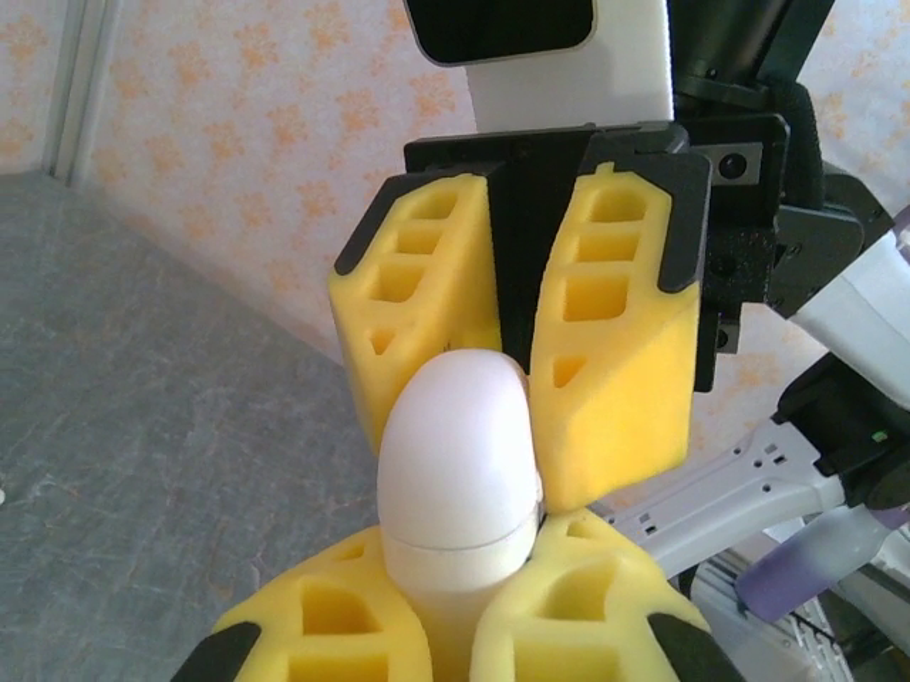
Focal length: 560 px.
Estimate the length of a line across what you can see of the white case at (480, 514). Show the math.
True size: about 2.2 cm
Endpoints: (378, 514), (539, 514)
Apparent size = 539 - 378 = 161 px
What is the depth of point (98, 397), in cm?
51.4
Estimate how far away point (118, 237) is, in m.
0.708
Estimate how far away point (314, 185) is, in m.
0.710
